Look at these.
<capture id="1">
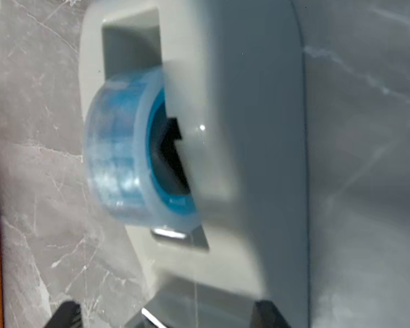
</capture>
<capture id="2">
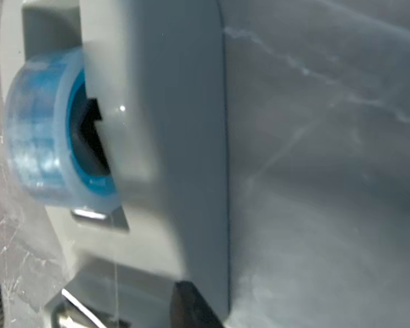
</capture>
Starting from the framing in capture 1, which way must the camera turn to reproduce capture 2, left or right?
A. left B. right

B

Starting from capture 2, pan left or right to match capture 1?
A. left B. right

A

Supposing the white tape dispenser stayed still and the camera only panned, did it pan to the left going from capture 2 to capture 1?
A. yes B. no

A

